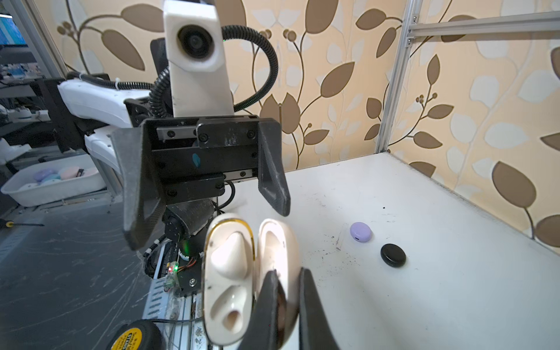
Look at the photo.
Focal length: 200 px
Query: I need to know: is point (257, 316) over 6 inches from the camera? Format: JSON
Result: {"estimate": false}
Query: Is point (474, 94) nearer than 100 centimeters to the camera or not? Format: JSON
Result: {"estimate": true}
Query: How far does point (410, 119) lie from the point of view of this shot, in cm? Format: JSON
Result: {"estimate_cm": 75.7}
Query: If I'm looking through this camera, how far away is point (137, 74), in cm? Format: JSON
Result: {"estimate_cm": 52.1}
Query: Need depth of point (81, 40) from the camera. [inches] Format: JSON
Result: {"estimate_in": 18.2}
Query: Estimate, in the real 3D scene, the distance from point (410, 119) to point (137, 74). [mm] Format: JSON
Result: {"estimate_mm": 905}
